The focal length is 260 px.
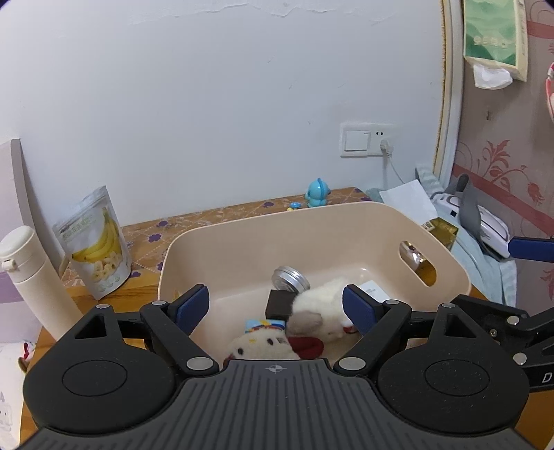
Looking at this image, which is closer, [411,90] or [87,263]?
[87,263]

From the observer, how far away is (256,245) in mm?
335

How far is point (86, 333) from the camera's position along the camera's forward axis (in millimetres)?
70

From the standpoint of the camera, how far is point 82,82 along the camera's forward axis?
1.167ft

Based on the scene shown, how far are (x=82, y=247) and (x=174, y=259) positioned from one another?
0.186 metres

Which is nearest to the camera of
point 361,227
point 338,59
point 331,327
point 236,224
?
point 331,327

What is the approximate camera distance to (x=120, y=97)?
407 mm

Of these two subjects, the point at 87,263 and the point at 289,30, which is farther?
the point at 289,30

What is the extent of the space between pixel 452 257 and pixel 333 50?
20.12 inches

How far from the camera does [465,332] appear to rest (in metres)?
0.069

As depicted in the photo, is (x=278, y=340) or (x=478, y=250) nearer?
(x=278, y=340)

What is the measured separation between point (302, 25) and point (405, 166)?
51.4 cm

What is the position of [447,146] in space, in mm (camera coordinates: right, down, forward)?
(568, -267, 686)

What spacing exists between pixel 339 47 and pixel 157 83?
414 mm

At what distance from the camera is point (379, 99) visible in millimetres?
583

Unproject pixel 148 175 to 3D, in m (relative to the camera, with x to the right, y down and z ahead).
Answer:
(-0.280, -0.113, 0.511)

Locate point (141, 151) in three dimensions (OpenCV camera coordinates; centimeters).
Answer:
(-28.6, -16.1, 48.1)

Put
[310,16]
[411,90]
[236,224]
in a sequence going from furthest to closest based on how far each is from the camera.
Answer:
[411,90] > [310,16] > [236,224]

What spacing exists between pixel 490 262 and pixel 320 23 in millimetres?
679

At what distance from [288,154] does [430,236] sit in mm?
399

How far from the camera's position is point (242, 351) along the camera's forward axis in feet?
0.717

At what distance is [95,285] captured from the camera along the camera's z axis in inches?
13.22

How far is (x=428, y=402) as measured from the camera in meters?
0.041
